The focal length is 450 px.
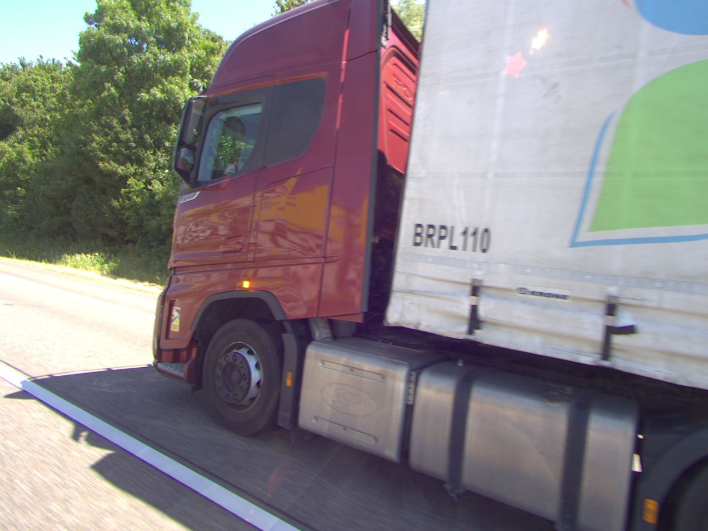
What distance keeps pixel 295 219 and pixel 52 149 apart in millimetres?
37060

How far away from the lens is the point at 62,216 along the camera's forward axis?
30257mm

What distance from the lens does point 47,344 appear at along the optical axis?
21.5 ft

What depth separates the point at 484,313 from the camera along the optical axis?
2613 millimetres

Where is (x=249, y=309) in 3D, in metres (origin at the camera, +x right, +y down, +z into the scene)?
(-0.87, 0.36, 3.84)

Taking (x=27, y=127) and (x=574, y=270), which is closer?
(x=574, y=270)

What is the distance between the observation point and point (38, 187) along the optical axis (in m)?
31.6

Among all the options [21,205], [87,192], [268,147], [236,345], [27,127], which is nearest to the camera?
[268,147]

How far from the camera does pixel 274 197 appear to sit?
380 centimetres

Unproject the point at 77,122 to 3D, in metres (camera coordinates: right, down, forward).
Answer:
(-18.38, -9.13, 31.48)

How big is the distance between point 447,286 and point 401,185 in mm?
768

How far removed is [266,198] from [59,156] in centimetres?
3538

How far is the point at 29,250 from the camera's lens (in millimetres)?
28168

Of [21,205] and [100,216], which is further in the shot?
[21,205]

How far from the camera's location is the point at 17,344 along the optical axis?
20.9 ft

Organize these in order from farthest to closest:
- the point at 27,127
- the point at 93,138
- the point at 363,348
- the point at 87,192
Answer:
the point at 27,127, the point at 87,192, the point at 93,138, the point at 363,348

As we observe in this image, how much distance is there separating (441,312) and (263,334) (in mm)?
1596

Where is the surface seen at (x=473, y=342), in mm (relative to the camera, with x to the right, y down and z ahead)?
(729, 447, 2656)

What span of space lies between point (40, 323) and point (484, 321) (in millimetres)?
8269

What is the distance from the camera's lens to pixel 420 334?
2.91 meters

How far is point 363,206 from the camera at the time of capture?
3242 mm

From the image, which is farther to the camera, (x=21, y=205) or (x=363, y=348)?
(x=21, y=205)

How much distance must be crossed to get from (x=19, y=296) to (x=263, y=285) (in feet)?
33.4
